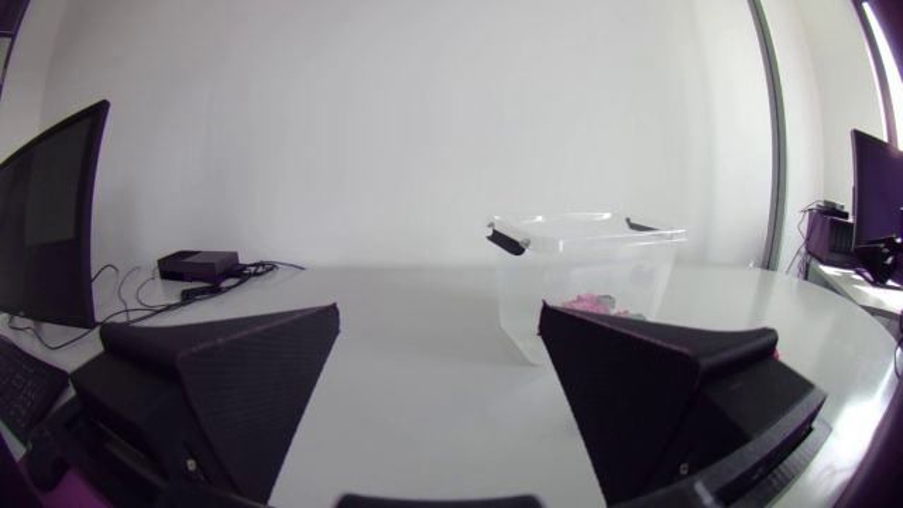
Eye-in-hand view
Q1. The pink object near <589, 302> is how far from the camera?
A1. approximately 37.1 centimeters

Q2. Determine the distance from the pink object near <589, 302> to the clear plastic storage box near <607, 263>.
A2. approximately 5.7 centimeters

